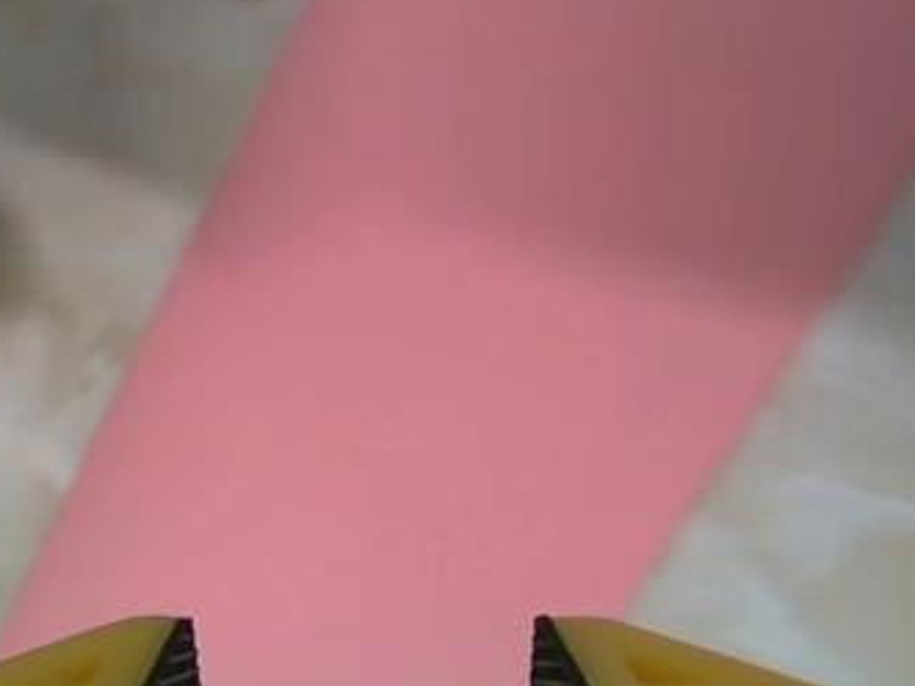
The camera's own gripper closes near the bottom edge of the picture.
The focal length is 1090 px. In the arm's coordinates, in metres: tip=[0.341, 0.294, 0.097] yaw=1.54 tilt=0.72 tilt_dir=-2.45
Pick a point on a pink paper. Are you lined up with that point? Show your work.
Pink paper: at (601, 106)
Spot straight below the gripper: (636, 519)
Gap right in the image ≈ -0.004 m
Gap up in the image ≈ 0.064 m
Image right, in the arm's axes = (cos(yaw), sin(yaw)) = (cos(1.54), sin(1.54)) = (0.031, 1.000)
Image up, in the arm's axes = (-sin(yaw), cos(yaw)) = (-1.000, 0.031)
Move = gap right * image right + gap up * image up = -0.004 * (0.031, 1.000) + 0.064 * (-1.000, 0.031) = (-0.064, -0.002) m
Goal = tip + move = (0.341, 0.294) + (-0.064, -0.002) = (0.277, 0.292) m
Length of the move = sqrt((-0.064)^2 + (-0.002)^2) = 0.064 m
Lined up (within 0.02 m)? 0.064 >= 0.02, so no
